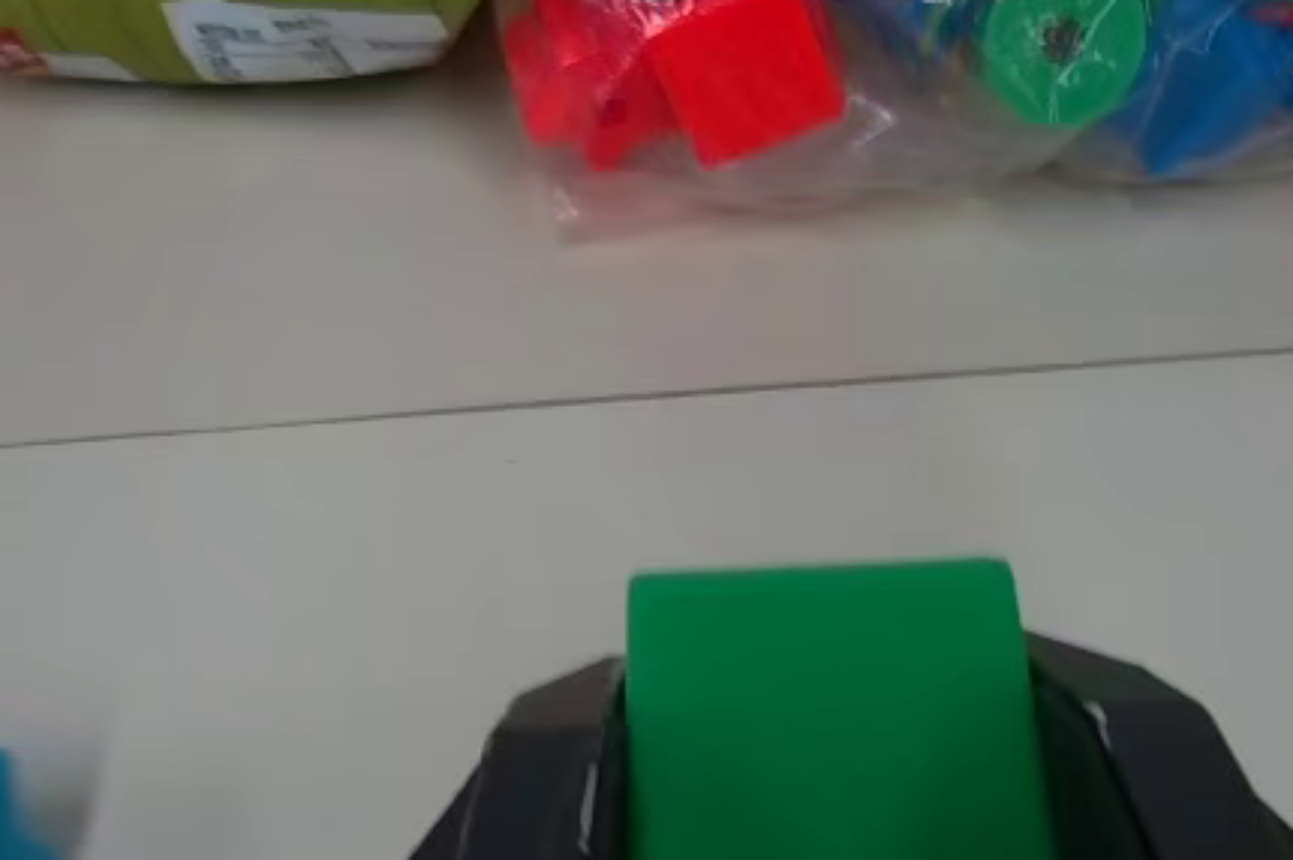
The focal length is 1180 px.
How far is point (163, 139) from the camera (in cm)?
29.2
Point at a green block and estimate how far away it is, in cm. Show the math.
Pixel: (840, 831)
Opposite edges: (634, 800), (1042, 781)
Size in the image = √((1042 - 634)² + (800 - 781)²) = 408 px
Actual size ≈ 2.7 cm
Depth = focal length · actual size / size in the image = 1180 · 2.7 / 408 = 7.8 cm
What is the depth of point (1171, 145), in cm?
23.4
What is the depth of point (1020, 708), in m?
0.080
